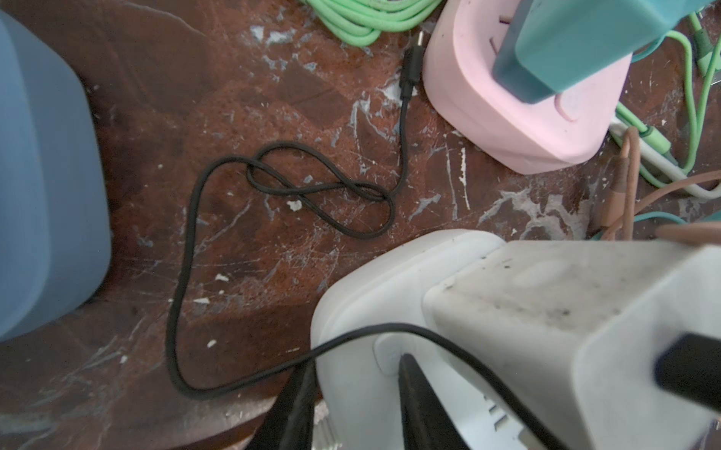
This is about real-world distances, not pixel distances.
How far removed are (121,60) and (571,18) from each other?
160 millimetres

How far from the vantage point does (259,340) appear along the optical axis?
0.112 metres

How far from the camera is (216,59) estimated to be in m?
0.109

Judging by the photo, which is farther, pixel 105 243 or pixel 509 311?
pixel 105 243

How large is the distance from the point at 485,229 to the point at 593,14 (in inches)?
3.64

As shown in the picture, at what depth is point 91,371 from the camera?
9.6 centimetres

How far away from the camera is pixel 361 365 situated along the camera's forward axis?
0.302 feet

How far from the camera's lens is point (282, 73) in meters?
0.116

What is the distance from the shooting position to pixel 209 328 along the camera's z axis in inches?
4.21

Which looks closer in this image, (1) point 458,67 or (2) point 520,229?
(1) point 458,67

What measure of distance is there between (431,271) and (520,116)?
0.254 ft

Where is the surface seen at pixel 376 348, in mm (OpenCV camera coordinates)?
(6, 42, 93)

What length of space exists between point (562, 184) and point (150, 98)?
22.1 centimetres

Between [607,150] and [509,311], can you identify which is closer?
[509,311]

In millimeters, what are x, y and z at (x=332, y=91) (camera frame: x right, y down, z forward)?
(-13, -60, 122)

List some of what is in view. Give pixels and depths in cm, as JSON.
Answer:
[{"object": "white socket", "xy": [350, 298], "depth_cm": 9.4}, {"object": "teal plug", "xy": [586, 37], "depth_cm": 8.0}]

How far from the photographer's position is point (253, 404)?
111 mm

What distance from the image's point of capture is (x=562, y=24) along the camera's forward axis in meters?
0.082
